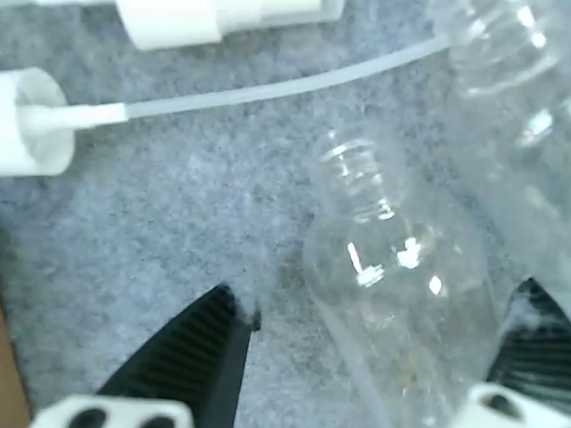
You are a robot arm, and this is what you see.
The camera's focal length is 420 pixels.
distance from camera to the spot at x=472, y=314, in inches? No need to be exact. About 5 inches
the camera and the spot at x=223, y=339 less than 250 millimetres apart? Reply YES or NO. YES
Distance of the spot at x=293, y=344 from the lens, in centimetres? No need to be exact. About 14 centimetres
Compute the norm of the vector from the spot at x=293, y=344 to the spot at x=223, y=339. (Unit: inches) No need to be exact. About 2 inches
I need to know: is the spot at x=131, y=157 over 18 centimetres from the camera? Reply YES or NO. NO
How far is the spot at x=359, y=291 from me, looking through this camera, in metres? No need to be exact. About 0.13 metres
